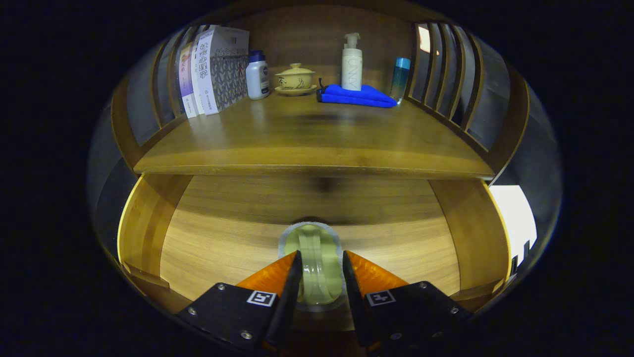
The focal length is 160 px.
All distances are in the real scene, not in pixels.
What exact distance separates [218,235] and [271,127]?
18.0 cm

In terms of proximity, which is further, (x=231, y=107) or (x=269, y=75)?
(x=269, y=75)

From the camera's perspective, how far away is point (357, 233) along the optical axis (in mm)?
202

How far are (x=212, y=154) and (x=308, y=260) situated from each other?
15.0 cm

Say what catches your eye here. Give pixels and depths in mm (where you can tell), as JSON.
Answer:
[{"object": "slatted side rail", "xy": [441, 69]}, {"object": "open drawer", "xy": [223, 238], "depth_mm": 183}, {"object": "saucer", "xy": [296, 92], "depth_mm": 262}, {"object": "white pump bottle", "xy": [351, 62]}]

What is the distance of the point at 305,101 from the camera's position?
0.244 m

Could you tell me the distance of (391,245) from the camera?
0.189 m

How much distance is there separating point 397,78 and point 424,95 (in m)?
0.081

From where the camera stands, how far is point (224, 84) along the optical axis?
206mm

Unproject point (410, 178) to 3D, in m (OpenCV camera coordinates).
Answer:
(0.078, -0.006, 0.126)

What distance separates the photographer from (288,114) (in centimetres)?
19.9

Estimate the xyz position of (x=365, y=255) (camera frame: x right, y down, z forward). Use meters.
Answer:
(0.056, 0.100, 0.180)

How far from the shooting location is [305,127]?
0.552 feet

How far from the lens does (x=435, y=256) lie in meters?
0.171

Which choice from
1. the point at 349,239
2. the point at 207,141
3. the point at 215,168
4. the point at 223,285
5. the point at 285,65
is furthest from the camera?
the point at 285,65

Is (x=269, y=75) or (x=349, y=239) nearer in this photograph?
(x=349, y=239)

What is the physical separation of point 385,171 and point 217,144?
168 mm

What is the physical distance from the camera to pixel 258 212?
0.216m
